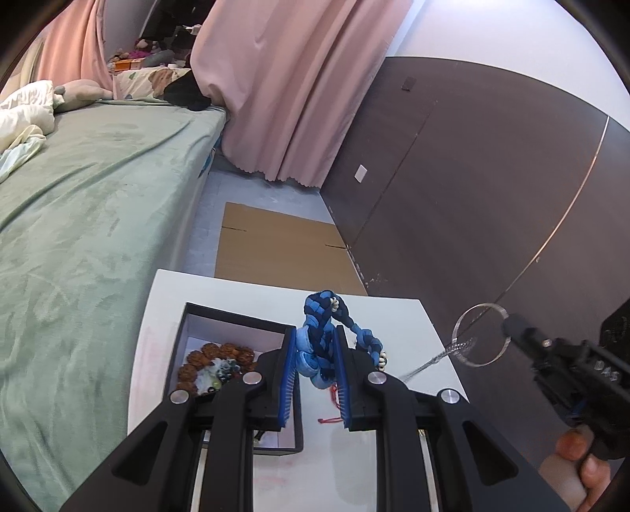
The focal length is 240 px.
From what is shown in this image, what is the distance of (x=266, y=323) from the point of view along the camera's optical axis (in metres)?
0.212

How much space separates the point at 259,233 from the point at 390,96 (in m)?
1.077

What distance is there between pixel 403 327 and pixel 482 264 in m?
0.462

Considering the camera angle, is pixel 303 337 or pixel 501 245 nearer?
pixel 303 337

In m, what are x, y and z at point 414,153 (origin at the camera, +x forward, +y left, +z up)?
(0.921, -0.442, 0.517)

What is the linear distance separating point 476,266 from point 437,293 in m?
0.180

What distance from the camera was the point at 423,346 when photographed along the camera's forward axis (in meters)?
0.348

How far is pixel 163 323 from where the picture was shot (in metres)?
0.217

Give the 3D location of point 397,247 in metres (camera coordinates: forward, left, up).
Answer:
(0.987, -0.350, 0.095)

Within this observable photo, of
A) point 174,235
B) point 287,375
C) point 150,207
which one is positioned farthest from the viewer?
point 174,235

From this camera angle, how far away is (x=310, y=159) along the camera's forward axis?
149.6 centimetres

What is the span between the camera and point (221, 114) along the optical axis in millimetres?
1001

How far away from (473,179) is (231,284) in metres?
0.807

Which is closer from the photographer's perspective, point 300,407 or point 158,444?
point 158,444

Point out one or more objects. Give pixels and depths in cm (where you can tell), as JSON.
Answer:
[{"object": "blue bracelet", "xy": [321, 341]}, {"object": "box", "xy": [236, 317], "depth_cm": 20.5}, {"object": "thin ring", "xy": [478, 335]}]

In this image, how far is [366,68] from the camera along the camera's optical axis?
1.083 meters

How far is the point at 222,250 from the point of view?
3.185 ft

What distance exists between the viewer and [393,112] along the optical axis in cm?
105.1
